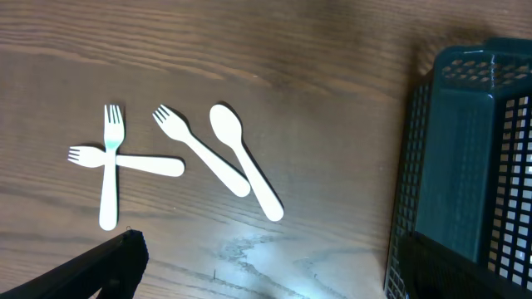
Input: Going 46 centimetres along the direction the fingers point: short of the fork at (113, 129) still?
[a] No
[b] Yes
Output: a
Input: Going 10 centimetres along the direction the fingers point: short of the white spoon at (226, 124) still?
[a] No
[b] Yes
Output: b
Input: Give me the side offset to the white spoon at (226, 124), measured from the fingertips.
[a] right by 5.2 centimetres
[b] left by 5.2 centimetres
Output: b
Input: hmm, the fork at (113, 129)... left of my hand or right?
[a] right
[b] left
Output: b
